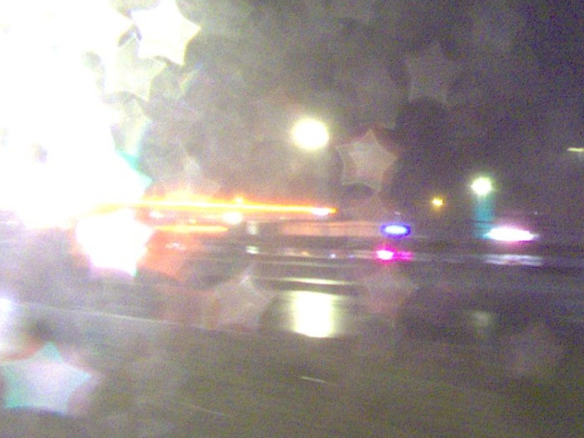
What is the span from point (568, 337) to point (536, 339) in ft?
1.89

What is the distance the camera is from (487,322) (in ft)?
38.9

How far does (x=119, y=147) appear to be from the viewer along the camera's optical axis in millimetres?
27120

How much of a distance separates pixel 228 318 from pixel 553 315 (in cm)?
499

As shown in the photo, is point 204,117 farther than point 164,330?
Yes

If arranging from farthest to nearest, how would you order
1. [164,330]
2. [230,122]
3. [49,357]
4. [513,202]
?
[513,202] > [49,357] > [230,122] > [164,330]

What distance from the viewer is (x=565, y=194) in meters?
39.8

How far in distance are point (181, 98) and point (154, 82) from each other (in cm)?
258

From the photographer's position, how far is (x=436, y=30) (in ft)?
22.8

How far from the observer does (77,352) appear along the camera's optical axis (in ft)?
87.1

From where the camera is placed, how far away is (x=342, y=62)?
860cm

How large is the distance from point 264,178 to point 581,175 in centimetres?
3539

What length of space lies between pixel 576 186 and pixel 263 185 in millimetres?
35219

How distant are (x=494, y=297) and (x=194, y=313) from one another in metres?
5.55

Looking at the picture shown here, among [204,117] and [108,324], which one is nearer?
[108,324]

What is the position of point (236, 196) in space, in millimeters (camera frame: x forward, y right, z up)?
(22207, -1368, 579)

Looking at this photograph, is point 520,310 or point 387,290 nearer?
point 520,310

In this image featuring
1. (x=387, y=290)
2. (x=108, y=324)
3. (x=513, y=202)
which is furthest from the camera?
(x=513, y=202)

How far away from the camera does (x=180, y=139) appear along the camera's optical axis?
906 inches

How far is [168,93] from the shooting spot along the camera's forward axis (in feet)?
78.7

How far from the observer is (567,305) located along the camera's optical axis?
1399 centimetres

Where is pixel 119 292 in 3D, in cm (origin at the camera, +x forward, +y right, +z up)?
(1847, -353, -149)

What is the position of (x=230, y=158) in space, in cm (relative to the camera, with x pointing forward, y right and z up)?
(2230, -152, 154)
